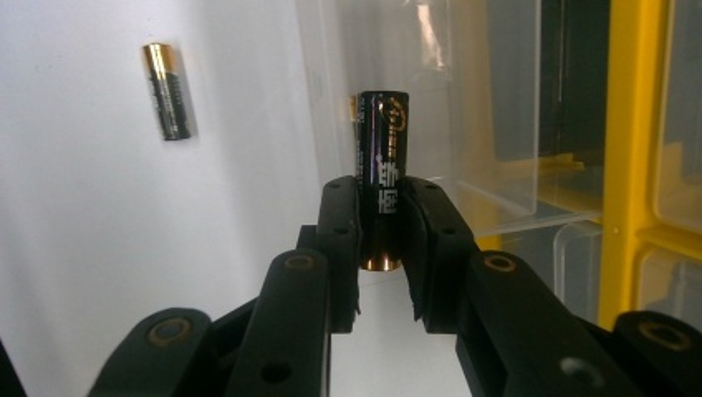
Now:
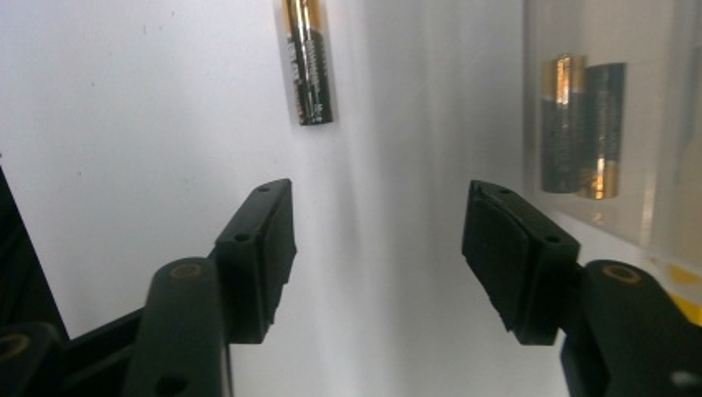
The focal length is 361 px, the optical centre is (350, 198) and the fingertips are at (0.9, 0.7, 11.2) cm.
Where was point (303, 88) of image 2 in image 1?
[163, 113]
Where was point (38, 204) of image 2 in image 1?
out of view
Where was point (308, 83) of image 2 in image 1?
[166, 110]
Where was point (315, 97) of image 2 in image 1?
[172, 120]
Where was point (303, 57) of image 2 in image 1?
[160, 91]
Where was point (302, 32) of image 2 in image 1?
[158, 73]
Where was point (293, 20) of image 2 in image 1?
[151, 65]
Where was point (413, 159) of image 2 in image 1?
[259, 165]
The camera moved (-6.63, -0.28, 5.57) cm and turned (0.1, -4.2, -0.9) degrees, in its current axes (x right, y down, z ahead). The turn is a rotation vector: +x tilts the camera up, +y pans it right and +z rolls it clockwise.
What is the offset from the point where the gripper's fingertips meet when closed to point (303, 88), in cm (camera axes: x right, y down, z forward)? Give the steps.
Same point in image 1: (163, 113)
Lens distortion: small
Without the rotation = (163, 113) rotated by (-0.1, 4.2, 0.9) degrees = (197, 114)
Parallax in x = 197 − 303 = -106 px
Pixels from centre = 197 − 350 = -153 px
Depth = (focal length × move right − pixels from centre × move ahead) ÷ parallax = (361 × (-6.63) − (-153) × 5.57) ÷ (-106) = (-2393.43 − (-852.21)) ÷ (-106) = -1541.22 ÷ (-106) = 14.5 cm
Right of the camera = (x − centre x) × depth ÷ focal length = (303 − 350) × 14.5 ÷ 361 = -1.9 cm
Down from the camera = (y − centre y) × depth ÷ focal length = (88 − 198) × 14.5 ÷ 361 = -4.4 cm
From the fingertips = (right, down, depth) − fingertips = (-1.9, -4.4, 14.5) − (0.9, 0.7, 11.2) = (-2.8, -5.1, 3.3) cm
Would closing now pinch that exact spot? no
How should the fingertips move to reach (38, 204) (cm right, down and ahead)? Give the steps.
Same point in image 1: out of view, so can't triangulate
Depth ≈ 15.2 cm
Right of the camera ≈ -13.3 cm
Down from the camera ≈ 0.3 cm
From the fingertips = (right, down, depth) − fingertips = (-13.3, 0.3, 15.2) − (0.9, 0.7, 11.2) = (-14.2, -0.4, 4.0) cm
Would closing now pinch that exact spot? no
